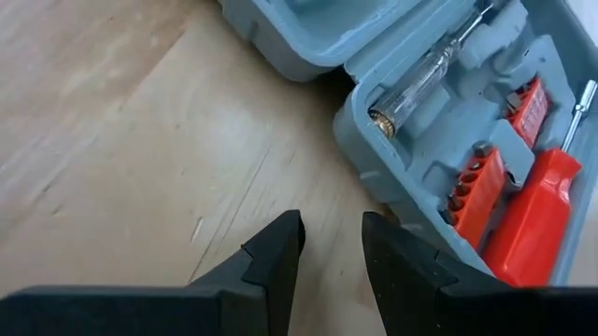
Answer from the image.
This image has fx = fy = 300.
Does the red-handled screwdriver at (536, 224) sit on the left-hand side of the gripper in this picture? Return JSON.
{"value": false}
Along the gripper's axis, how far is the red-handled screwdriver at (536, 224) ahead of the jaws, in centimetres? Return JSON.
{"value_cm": 1.2}
